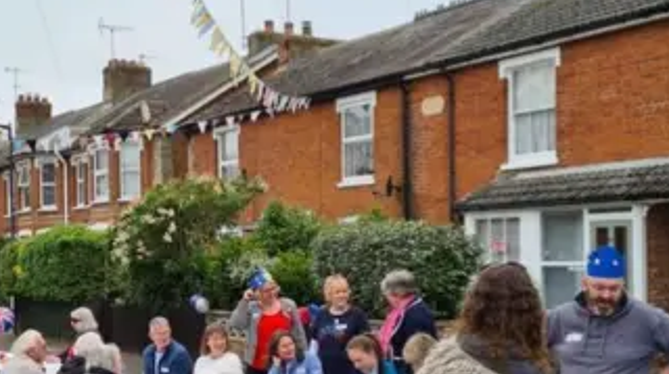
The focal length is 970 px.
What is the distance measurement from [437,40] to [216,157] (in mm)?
6969

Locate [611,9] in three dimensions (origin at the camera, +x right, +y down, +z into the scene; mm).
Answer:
(4023, -2571, 14270)

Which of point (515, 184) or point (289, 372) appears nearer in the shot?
point (289, 372)

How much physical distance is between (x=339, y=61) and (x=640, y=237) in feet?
35.6

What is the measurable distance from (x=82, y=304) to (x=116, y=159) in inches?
326

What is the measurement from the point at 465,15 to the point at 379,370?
15330mm

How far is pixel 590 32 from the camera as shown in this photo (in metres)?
14.2

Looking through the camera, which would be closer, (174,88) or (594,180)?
(594,180)

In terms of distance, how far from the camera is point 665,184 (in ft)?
40.5

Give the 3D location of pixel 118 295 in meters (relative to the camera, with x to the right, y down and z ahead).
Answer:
(-4.26, 2.14, 18.90)

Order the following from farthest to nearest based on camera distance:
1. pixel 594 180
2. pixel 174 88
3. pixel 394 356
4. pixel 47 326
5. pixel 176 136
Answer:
pixel 174 88 > pixel 176 136 > pixel 47 326 > pixel 594 180 > pixel 394 356

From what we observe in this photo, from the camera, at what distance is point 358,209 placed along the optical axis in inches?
736

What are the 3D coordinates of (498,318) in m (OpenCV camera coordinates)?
(0.53, 0.43, 3.13)

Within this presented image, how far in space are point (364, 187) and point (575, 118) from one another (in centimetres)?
514

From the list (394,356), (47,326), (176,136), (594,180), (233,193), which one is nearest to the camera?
(394,356)

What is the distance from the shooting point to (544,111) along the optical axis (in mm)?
15209

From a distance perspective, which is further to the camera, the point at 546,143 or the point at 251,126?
the point at 251,126

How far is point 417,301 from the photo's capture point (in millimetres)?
7480

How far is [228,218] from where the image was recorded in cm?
1730

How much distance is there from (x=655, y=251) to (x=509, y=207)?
8.13 feet

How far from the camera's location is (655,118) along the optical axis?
1344cm

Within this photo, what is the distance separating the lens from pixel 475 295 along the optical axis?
10.4 ft

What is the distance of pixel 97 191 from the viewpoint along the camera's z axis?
2890cm
